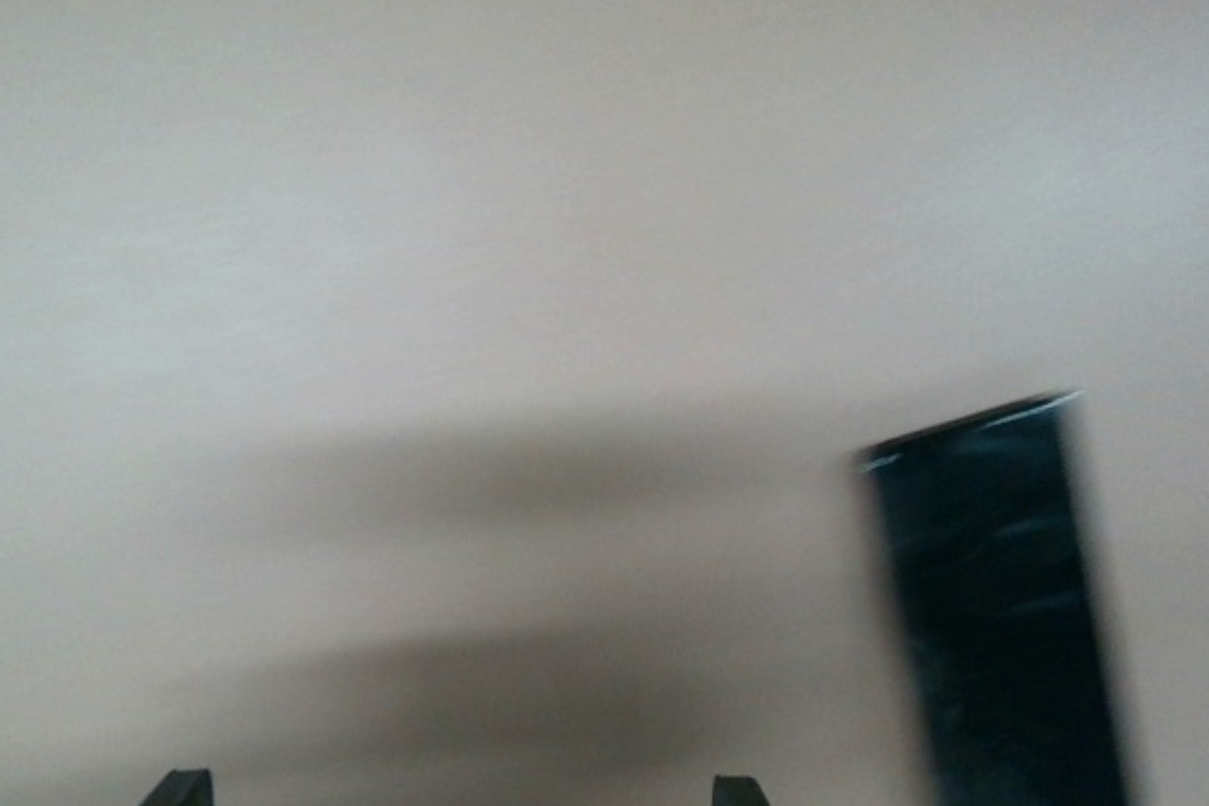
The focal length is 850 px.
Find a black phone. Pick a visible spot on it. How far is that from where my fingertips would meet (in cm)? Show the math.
Where the fingertips would meet: pixel (465, 792), depth ≈ 16.4 cm
Black phone: pixel (1003, 639), depth ≈ 27.7 cm
Ahead = object depth - fingertip depth = 27.7 - 16.4 = 11.3 cm
Right of the fingertips ≈ 17.1 cm
Down from the fingertips ≈ -0.7 cm
Straight-line distance = sqrt(ahead^2 + right^2 + down^2) = sqrt(11.3^2 + 17.1^2 + (-0.7)^2) = 20.5 cm
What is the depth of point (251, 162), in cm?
24.3
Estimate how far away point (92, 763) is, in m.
0.259
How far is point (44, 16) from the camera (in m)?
0.231
